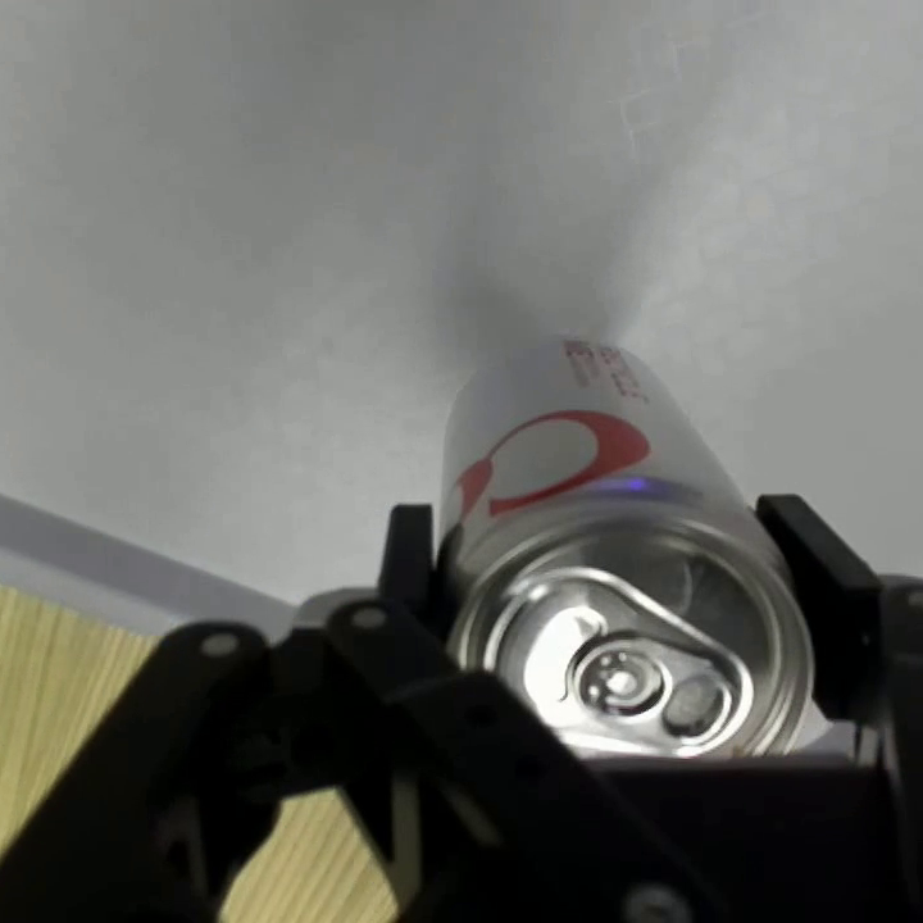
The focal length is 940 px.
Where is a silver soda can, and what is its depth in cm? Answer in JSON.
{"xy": [628, 619], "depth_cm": 13.5}
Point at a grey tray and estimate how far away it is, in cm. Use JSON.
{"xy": [92, 260], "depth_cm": 26.4}
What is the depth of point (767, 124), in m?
0.252
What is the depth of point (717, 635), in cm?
13.5
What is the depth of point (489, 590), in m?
0.136
